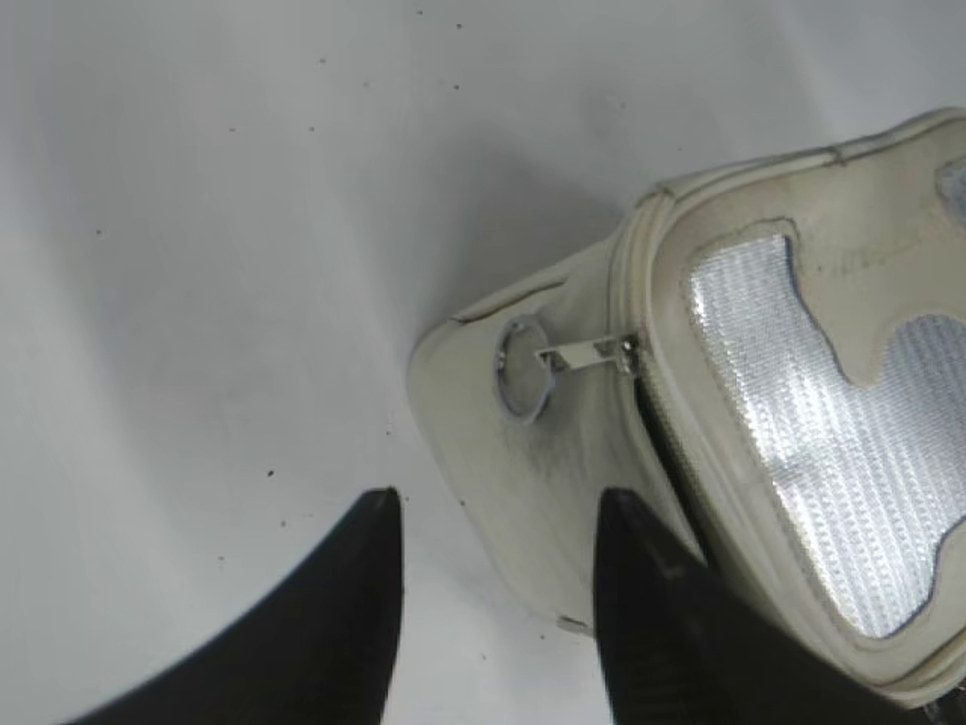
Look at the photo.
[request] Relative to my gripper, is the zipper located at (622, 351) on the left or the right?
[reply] right
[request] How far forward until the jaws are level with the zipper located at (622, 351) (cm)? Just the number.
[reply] 5.6
